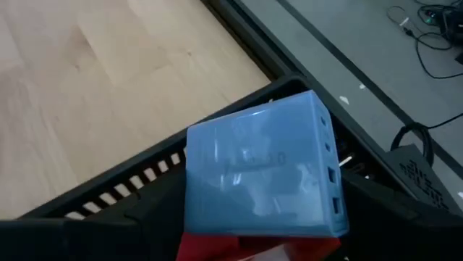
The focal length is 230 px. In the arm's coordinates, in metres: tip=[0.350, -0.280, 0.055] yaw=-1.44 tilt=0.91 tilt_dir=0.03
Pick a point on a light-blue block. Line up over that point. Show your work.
Light-blue block: at (264, 189)
Where the gripper would land: (255, 171)
Error right in the image ≈ -0.003 m
Error up in the image ≈ -0.017 m
Image right, in the arm's axes = (cos(yaw), sin(yaw)) = (cos(-1.44), sin(-1.44)) = (0.130, -0.991)
Image up, in the arm's axes = (-sin(yaw), cos(yaw)) = (0.991, 0.130)
Move = error right × image right + error up × image up = -0.003 × (0.130, -0.991) + (-0.017) × (0.991, 0.130) = (-0.017, 0.001) m
New position = tip + move = (0.350, -0.280) + (-0.017, 0.001) = (0.333, -0.279) m
Distance to move = √((-0.017)² + 0.001²) = 0.017 m
Lined up before the move (within 0.02 m)? 0.017 < 0.02, so yes
